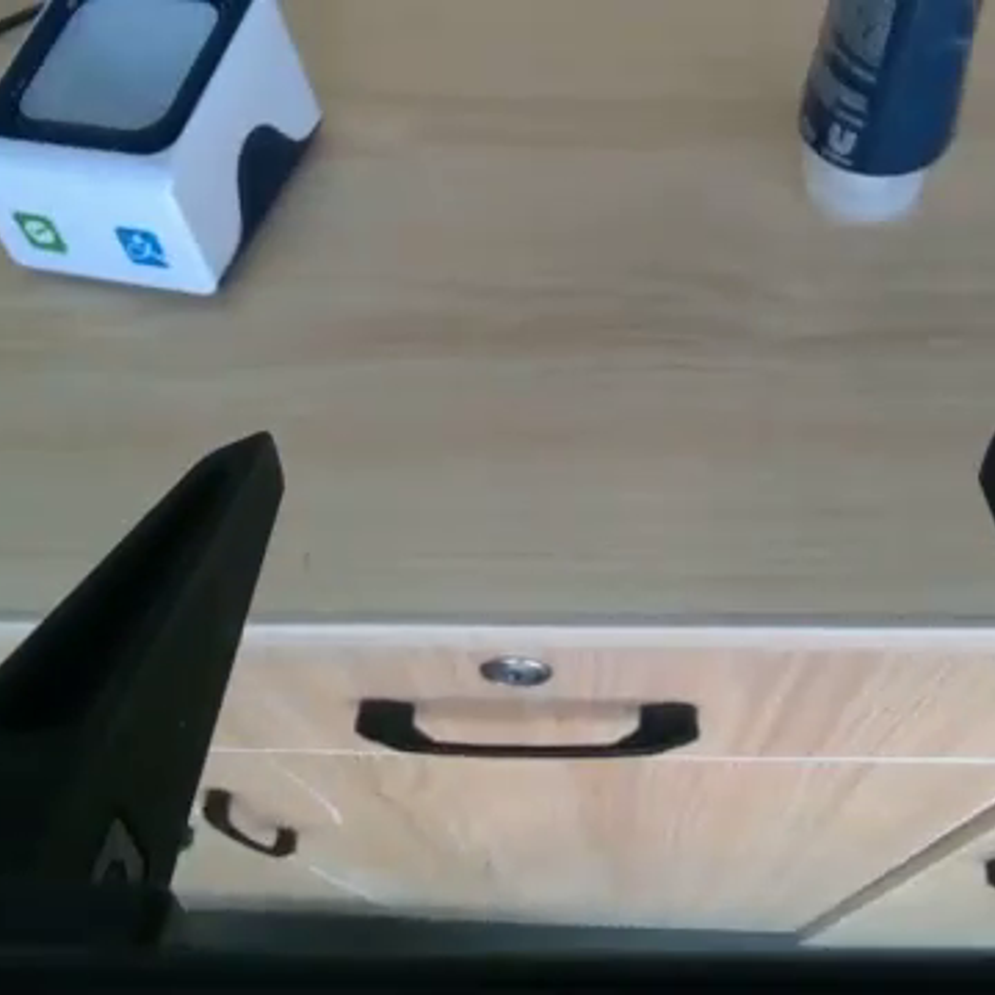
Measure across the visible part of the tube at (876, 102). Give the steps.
Actual size ~ 5.4 cm
Endpoints: (806, 87), (954, 119)
Size in the image = sqrt((954 - 806)**2 + (119 - 87)**2) = 151 px
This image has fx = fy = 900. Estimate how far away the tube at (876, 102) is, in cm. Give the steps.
Distance from the camera = focal length * actual size / size in the image = 900 * 5.4 / 151 = 32.2 cm
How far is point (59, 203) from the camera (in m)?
0.332
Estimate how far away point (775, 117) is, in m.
0.398
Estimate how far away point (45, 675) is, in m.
0.078
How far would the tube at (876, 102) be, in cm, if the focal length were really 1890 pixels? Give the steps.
Distance from the camera = focal length * actual size / size in the image = 1890 * 5.4 / 151 = 67.6 cm
